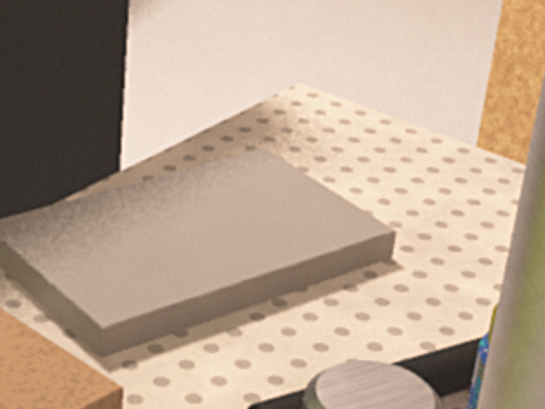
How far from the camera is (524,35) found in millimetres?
2163

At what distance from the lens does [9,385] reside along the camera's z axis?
2.301 ft

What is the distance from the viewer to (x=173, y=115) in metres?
2.781

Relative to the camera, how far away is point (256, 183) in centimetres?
94.4

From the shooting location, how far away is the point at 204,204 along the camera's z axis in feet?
2.992

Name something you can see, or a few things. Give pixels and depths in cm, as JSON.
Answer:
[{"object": "box", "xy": [183, 248], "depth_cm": 86.2}]
